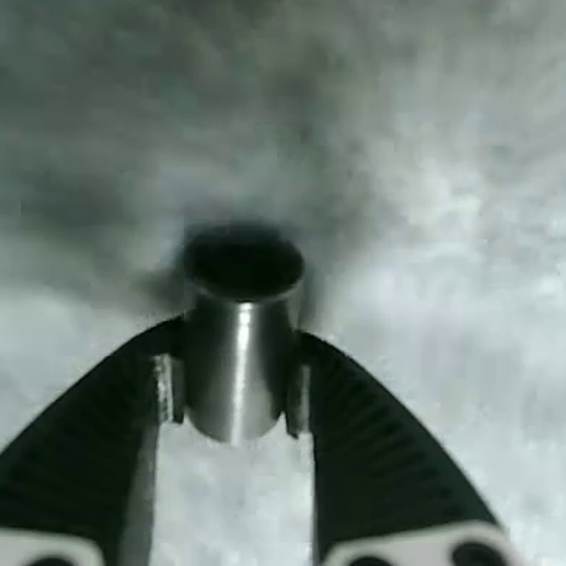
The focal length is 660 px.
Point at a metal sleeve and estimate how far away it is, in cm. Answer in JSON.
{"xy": [241, 320], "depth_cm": 10.7}
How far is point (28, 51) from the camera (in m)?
0.11
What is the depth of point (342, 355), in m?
0.12
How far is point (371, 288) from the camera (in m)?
0.13
